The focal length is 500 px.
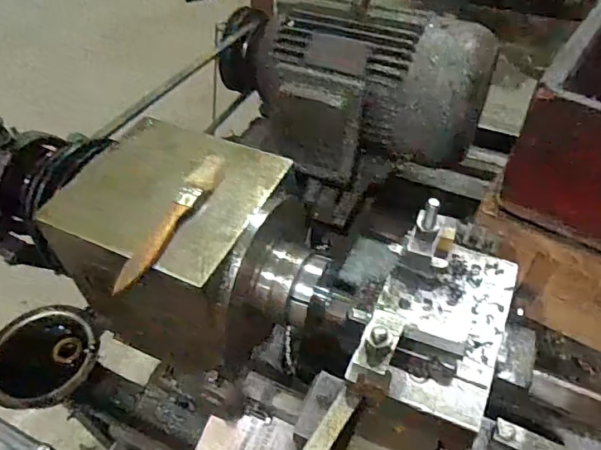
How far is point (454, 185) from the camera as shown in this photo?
0.89 metres

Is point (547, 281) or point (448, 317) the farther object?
point (547, 281)

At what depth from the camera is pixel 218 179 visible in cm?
44.6

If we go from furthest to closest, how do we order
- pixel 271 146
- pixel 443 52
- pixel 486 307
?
1. pixel 271 146
2. pixel 443 52
3. pixel 486 307

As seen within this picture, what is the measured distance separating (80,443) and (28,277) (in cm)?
22.0

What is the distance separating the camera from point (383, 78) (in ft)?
2.05

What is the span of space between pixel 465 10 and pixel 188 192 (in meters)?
1.03

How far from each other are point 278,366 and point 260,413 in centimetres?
5.6

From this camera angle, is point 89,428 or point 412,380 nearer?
point 412,380

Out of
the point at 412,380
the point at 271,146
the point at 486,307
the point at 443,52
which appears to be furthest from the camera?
the point at 271,146

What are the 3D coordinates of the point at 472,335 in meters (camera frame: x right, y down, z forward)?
(0.153, 0.098, 0.448)

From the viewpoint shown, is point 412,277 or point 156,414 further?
point 156,414

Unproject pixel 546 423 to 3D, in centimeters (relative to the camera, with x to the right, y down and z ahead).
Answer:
(23.9, 19.2, 48.8)

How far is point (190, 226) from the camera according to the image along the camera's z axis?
0.42 metres

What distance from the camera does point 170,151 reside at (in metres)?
0.51

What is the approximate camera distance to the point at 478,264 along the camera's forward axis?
496 mm

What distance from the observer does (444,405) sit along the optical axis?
0.41 m

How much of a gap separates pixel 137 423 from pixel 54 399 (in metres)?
0.10

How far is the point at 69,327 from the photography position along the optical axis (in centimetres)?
66.4

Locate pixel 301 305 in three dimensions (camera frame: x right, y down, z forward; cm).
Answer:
(0.1, 6.9, 42.9)

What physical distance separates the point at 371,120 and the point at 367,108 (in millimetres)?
17

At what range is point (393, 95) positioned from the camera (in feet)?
2.06

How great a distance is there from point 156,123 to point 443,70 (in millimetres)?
342
